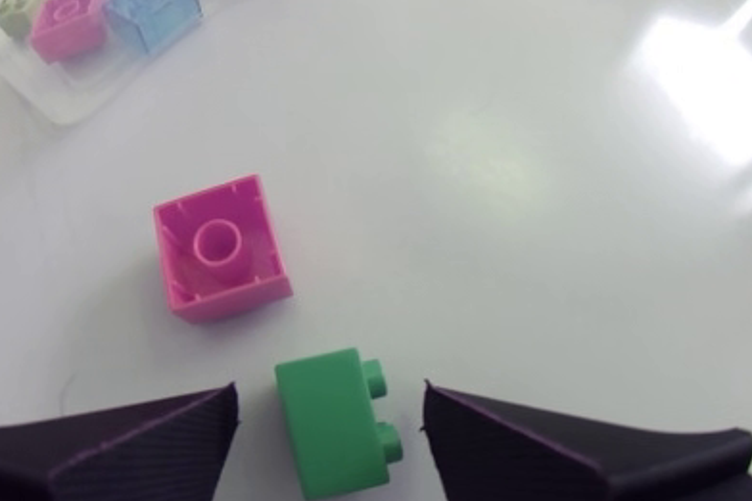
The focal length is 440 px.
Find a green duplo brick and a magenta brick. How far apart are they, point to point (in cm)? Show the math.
Green duplo brick: at (338, 419), depth ~ 9.2 cm
Magenta brick: at (223, 248), depth ~ 11.9 cm
Offset in the image plane ~ 5.0 cm
Depth offset = 11.9 - 9.2 = 2.7 cm
Total distance = sqrt(offset in the image plane**2 + depth offset**2) = sqrt(5.0**2 + 2.7**2) = 5.7 cm
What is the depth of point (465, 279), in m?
0.131
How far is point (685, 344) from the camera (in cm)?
12.3
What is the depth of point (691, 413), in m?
0.115
